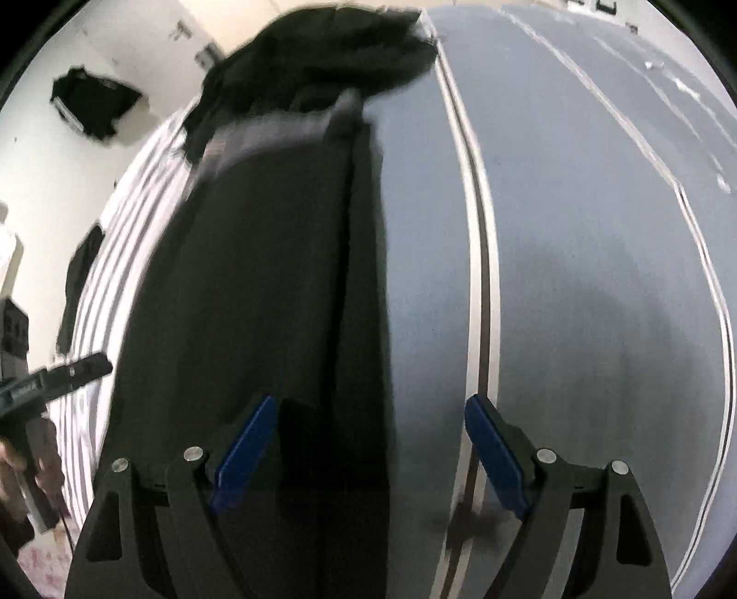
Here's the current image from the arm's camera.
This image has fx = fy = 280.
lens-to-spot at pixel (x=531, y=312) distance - 14 centimeters.
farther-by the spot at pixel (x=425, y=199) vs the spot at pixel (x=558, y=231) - 3 centimeters.
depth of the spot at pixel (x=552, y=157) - 17 centimeters.
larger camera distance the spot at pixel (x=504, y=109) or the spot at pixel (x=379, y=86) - The spot at pixel (x=379, y=86).
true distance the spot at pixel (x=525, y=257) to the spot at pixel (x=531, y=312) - 4 centimeters.
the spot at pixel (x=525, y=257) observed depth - 15 centimeters.
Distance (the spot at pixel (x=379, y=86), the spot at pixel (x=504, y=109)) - 16 centimeters.
